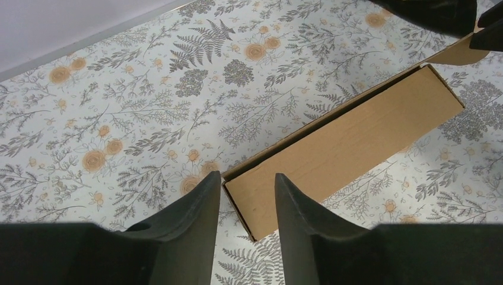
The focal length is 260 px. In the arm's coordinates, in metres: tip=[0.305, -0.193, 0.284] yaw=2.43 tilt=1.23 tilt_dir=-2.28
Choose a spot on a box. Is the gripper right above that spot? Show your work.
Box: at (348, 141)
Spot straight below the gripper: (251, 199)
Offset right in the image ≈ 0.094 m
Offset up in the image ≈ 0.056 m
Image right, in the arm's axes = (cos(yaw), sin(yaw)) = (cos(2.43), sin(2.43)) = (-0.757, 0.653)
Image up, in the arm's axes = (-sin(yaw), cos(yaw)) = (-0.653, -0.757)
Move = offset right × image right + offset up × image up = 0.094 × (-0.757, 0.653) + 0.056 × (-0.653, -0.757) = (-0.108, 0.019) m
Target = tip + move = (0.305, -0.193) + (-0.108, 0.019) = (0.197, -0.174) m
Length of the move = √((-0.108)² + 0.019²) = 0.110 m
Lined up (within 0.02 m)? 0.110 ≥ 0.02, so no
